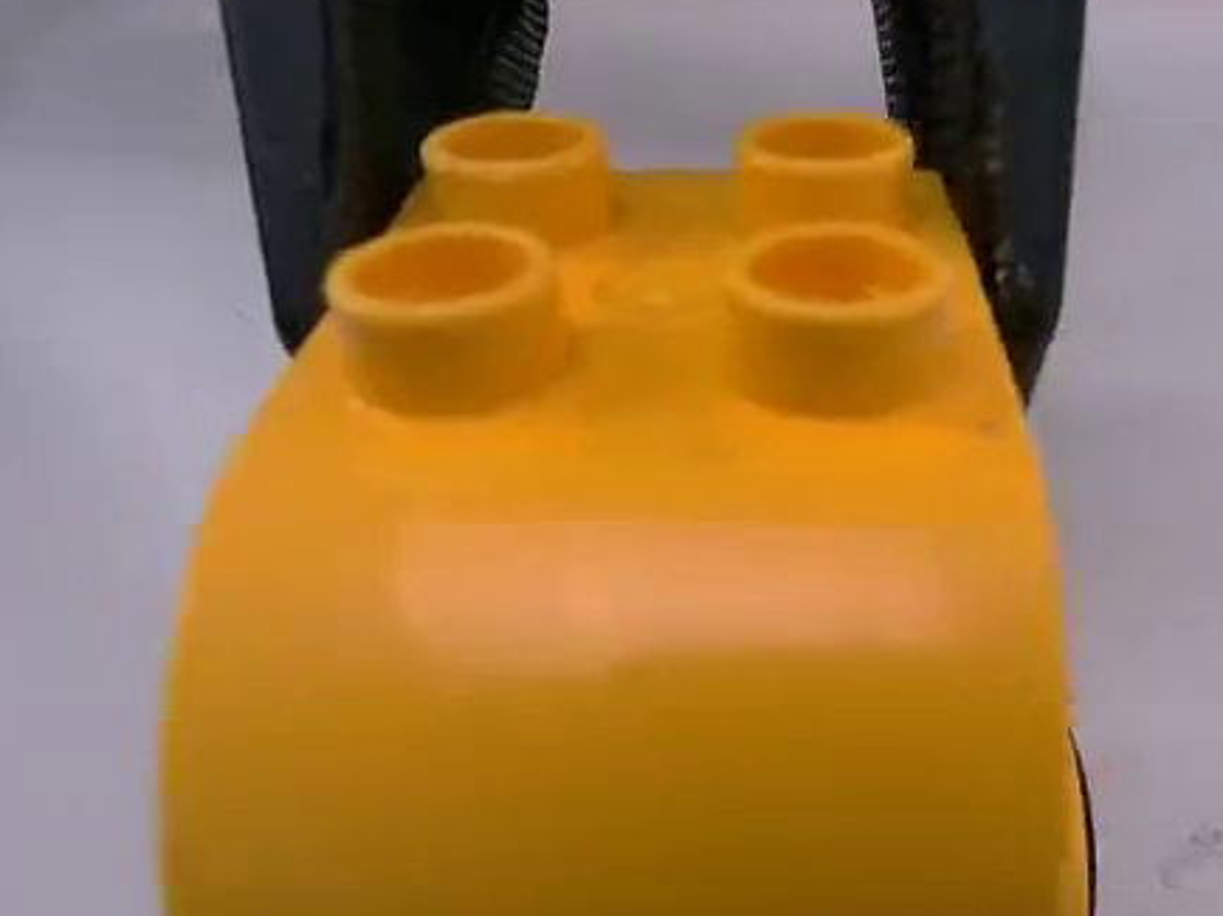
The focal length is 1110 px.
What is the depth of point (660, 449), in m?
0.045
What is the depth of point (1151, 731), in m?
0.129
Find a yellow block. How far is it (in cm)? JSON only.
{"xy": [615, 739], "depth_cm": 4.0}
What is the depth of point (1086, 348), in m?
0.187
